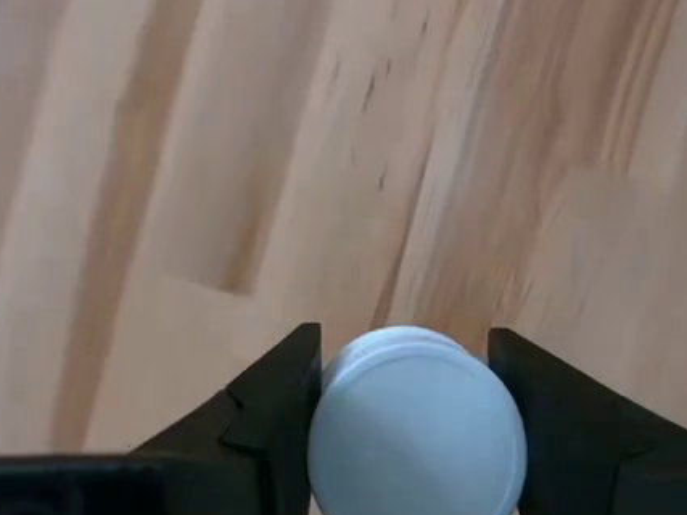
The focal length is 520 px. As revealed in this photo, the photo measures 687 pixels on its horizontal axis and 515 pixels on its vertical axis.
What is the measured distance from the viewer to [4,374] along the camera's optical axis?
0.180 metres

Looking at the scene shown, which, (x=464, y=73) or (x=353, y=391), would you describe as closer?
(x=353, y=391)

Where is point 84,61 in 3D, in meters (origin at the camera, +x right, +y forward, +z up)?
(-0.089, 0.184, 0.068)

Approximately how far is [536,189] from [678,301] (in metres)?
0.065

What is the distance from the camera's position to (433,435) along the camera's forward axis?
8.2 cm

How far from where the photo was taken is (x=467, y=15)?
0.603 feet

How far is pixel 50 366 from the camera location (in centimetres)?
18.0

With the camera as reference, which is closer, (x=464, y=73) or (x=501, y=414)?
(x=501, y=414)

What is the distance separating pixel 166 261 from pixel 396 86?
0.101 meters

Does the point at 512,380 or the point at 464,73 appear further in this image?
the point at 464,73

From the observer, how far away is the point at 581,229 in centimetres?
18.1

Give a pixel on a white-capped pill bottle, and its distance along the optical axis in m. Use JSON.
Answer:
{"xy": [419, 440], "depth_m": 0.082}

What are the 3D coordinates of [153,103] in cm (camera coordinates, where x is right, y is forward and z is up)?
(-6.5, 18.3, 5.3)

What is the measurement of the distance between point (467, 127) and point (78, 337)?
153 mm

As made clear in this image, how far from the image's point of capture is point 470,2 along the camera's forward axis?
18.4cm

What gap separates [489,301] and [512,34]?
0.313ft

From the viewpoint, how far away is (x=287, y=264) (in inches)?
7.14

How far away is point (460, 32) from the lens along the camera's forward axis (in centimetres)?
18.4
